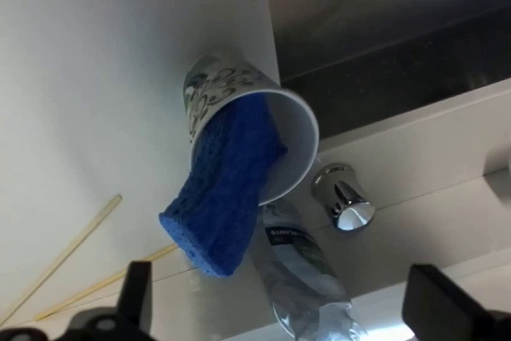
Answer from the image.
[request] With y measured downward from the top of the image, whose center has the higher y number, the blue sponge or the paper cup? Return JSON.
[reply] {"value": "the blue sponge"}
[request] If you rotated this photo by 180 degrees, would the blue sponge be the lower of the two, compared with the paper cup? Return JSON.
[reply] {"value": "no"}
